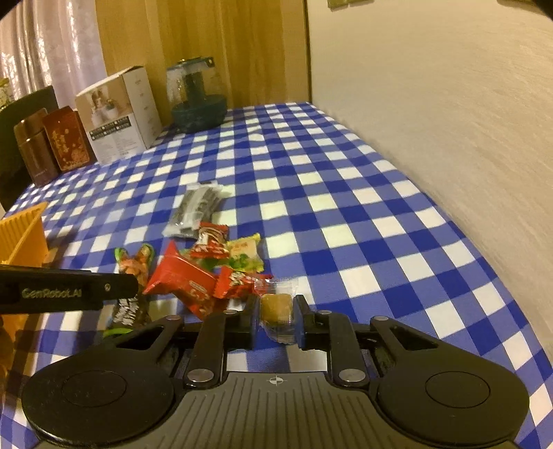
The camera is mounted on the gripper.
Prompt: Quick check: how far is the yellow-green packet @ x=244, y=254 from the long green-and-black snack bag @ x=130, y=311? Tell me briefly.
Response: About 10.8 cm apart.

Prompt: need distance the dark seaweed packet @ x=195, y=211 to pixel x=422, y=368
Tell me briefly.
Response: roughly 24.5 cm

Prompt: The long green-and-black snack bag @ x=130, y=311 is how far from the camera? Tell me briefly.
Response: Close to 17.6 cm.

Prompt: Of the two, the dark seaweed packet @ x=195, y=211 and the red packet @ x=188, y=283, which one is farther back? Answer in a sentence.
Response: The dark seaweed packet sits farther back.

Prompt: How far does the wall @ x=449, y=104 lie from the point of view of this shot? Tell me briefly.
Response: Roughly 19.6 cm.

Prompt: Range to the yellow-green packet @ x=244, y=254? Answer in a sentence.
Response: The yellow-green packet @ x=244, y=254 sits about 22.0 cm away.

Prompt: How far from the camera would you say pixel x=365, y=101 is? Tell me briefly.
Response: Close to 36.8 cm.

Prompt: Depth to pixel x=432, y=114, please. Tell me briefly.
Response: Somewhere near 23.0 cm.

